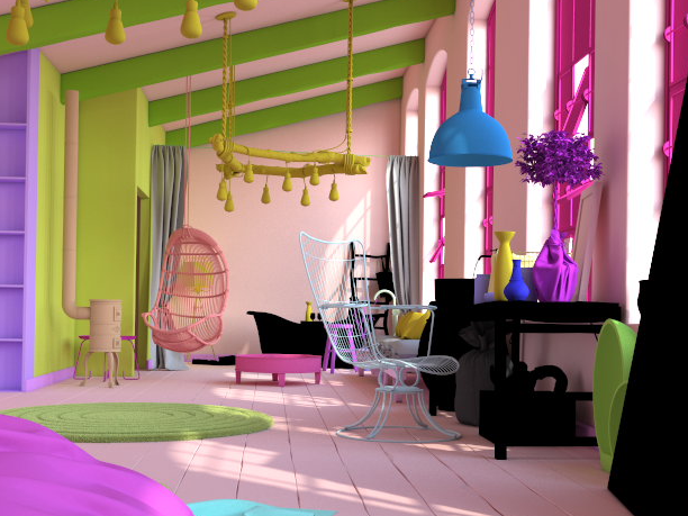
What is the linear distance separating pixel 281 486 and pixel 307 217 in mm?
10285

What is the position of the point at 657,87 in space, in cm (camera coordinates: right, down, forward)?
(164, -89, 529)

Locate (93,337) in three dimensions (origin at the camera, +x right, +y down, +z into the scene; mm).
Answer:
(-2359, 754, 9366)

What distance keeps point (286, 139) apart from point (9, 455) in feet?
40.2

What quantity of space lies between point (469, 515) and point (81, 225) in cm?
808

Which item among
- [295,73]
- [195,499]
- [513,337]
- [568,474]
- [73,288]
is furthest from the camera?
[295,73]

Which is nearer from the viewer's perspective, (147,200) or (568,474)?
(568,474)

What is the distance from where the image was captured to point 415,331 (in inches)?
373

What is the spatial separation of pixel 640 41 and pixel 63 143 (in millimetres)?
6570

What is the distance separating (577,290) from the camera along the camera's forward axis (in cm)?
561

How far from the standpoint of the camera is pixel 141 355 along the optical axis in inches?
480

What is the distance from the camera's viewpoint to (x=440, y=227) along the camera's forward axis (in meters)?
12.2

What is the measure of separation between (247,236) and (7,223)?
5.61m

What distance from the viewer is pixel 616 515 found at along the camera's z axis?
3683mm

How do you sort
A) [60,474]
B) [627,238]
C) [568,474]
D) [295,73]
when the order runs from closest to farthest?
1. [60,474]
2. [568,474]
3. [627,238]
4. [295,73]

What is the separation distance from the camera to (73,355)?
1077 cm

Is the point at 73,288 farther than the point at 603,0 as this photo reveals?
Yes

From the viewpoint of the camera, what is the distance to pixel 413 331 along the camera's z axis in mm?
9529

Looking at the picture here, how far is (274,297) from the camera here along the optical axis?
14.3 meters

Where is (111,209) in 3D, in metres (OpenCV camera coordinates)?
(-2.54, -0.53, 10.93)

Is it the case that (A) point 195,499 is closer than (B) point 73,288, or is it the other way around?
(A) point 195,499

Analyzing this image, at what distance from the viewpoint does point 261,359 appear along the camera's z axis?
9.74 metres

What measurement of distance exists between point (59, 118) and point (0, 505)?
854 cm
